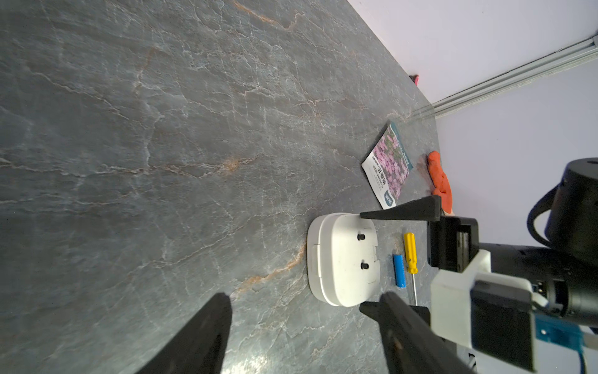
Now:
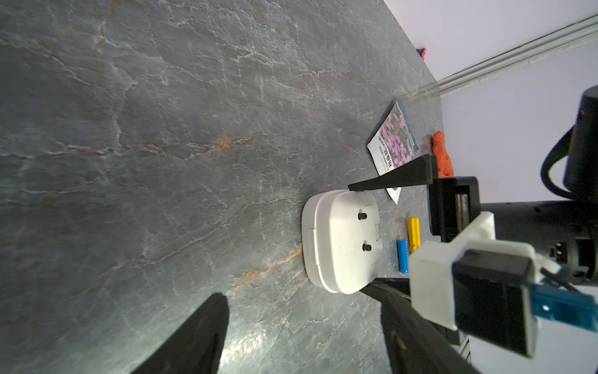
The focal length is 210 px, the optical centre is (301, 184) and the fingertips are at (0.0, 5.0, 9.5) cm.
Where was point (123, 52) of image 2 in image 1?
[154, 92]
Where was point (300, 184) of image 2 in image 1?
[298, 199]
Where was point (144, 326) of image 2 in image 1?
[161, 319]
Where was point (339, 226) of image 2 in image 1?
[340, 244]
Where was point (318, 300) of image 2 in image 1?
[314, 308]
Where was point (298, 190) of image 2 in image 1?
[296, 205]
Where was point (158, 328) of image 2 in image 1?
[172, 322]
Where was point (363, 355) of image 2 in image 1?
[360, 366]
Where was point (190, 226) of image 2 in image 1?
[201, 234]
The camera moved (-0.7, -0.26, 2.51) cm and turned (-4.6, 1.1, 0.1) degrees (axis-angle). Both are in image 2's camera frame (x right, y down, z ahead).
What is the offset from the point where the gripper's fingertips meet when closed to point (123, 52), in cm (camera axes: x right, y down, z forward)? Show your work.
Same point in image 1: (154, 92)
Lens distortion: small
Without the rotation = (154, 92) rotated by (4.6, -1.1, -0.1) degrees = (142, 70)
Parallax in x = 142 - 123 = 19 px
Pixels from centre = 142 - 301 = -159 px
Depth = (focal length * move right - pixels from centre * move ahead) / parallax = (210 * (-0.7) - (-159) * 2.51) / 19 = (-147 - (-399.09)) / 19 = 252.09 / 19 = 13.3 cm
Right of the camera ≈ -11.3 cm
Down from the camera ≈ -7.9 cm
Offset = (right, down, depth) - fingertips = (-11.3, -7.9, 13.3) - (0.0, 5.0, 9.5) = (-11.3, -12.9, 3.8) cm
Would closing now pinch that exact spot? no
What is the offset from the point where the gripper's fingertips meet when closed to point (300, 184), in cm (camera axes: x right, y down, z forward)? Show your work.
Same point in image 1: (298, 199)
Lens distortion: small
Without the rotation = (298, 199) rotated by (4.6, -1.1, -0.1) degrees = (294, 182)
Parallax in x = 294 - 300 = -6 px, too small to triangulate
Depth by eye ≈ 21.3 cm
Right of the camera = (x - centre x) * depth / focal length = (300 - 301) * 21.3 / 210 = -0.1 cm
Down from the camera = (y - centre y) * depth / focal length = (184 - 184) * 21.3 / 210 = 0.0 cm
Offset = (right, down, depth) - fingertips = (-0.1, 0.0, 21.3) - (0.0, 5.0, 9.5) = (-0.1, -5.0, 11.8) cm
Would closing now pinch that exact spot? no
